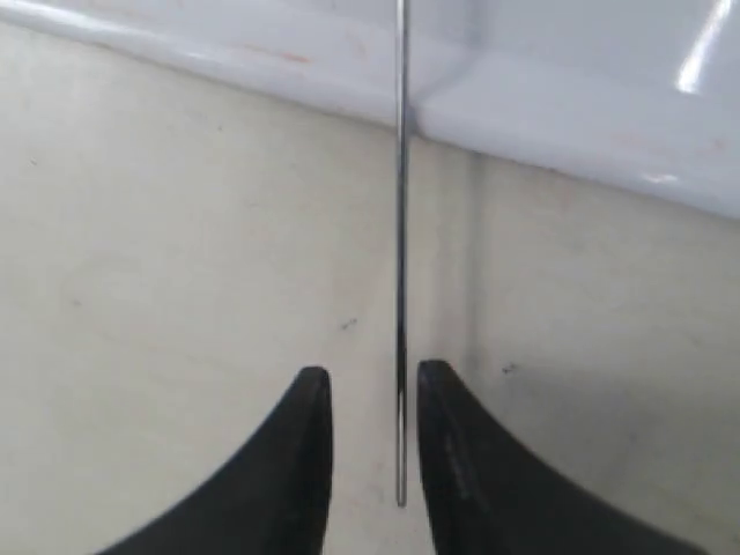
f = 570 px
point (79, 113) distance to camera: 146 mm.
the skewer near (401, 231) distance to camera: 133 mm.
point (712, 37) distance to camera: 109 mm.
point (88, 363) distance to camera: 164 mm.
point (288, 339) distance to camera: 147 mm.
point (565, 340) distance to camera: 130 mm.
